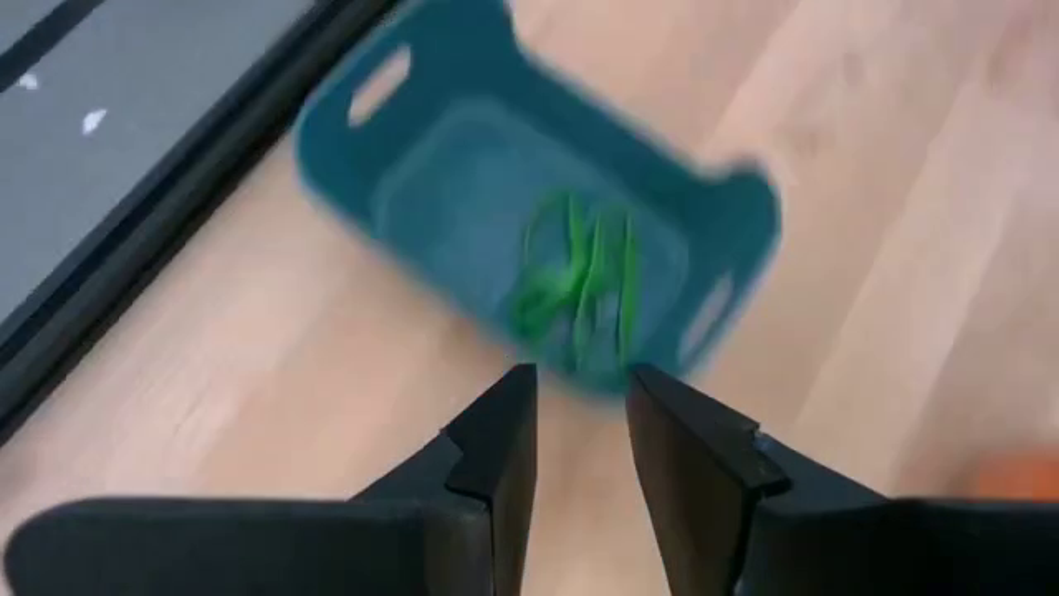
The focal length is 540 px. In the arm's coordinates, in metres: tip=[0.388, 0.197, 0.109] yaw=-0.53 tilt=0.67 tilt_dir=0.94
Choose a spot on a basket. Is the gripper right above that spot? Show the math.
Basket: at (397, 149)
Going straight down, the gripper lands at: (539, 435)
Error right in the picture ≈ -0.060 m
Error up in the picture ≈ 0.112 m
Picture right, in the arm's axes = (cos(yaw), sin(yaw)) = (cos(-0.53), sin(-0.53)) = (0.863, -0.506)
Picture up, in the arm's axes = (-sin(yaw), cos(yaw)) = (0.506, 0.863)
Move = error right × picture right + error up × picture up = -0.060 × (0.863, -0.506) + 0.112 × (0.506, 0.863) = (0.005, 0.127) m
New position = tip + move = (0.388, 0.197) + (0.005, 0.127) = (0.393, 0.324) m
Distance to move = √(0.005² + 0.127²) = 0.127 m
Lined up (within 0.02 m)? 0.127 ≥ 0.02, so no
